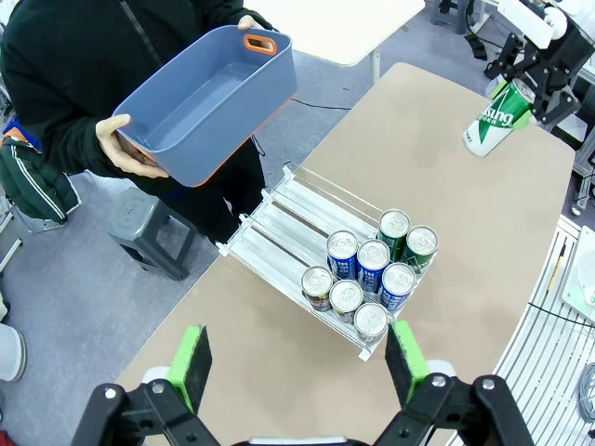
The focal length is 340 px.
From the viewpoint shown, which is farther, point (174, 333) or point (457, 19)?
point (457, 19)

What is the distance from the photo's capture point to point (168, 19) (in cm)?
53.1

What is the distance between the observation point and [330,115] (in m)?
2.086

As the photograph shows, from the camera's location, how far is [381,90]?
2.810 feet

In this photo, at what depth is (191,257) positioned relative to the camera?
1.734 metres

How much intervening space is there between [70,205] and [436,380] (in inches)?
98.08

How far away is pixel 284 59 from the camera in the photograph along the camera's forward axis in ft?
1.525

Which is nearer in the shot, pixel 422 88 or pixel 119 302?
pixel 422 88

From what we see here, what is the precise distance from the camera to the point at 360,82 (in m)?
2.191

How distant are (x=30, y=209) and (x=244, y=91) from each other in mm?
2038

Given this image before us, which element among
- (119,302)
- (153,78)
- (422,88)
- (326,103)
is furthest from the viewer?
(326,103)

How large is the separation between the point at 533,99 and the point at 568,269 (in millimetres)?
595

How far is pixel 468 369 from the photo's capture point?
524 millimetres

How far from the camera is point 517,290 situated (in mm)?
568

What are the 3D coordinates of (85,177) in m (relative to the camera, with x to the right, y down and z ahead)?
(-1.647, -0.370, 2.193)

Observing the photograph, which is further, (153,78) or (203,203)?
(203,203)

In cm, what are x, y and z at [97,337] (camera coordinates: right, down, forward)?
(-115.1, 64.4, 159.0)

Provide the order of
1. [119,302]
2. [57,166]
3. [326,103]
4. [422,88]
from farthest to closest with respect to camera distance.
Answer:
1. [326,103]
2. [119,302]
3. [422,88]
4. [57,166]

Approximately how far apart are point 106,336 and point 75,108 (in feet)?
4.939

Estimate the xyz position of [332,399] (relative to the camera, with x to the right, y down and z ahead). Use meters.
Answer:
(0.060, 0.314, 0.546)

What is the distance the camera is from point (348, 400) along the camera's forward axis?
1.772 feet

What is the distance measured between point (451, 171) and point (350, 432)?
1.938ft

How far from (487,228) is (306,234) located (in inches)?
15.44
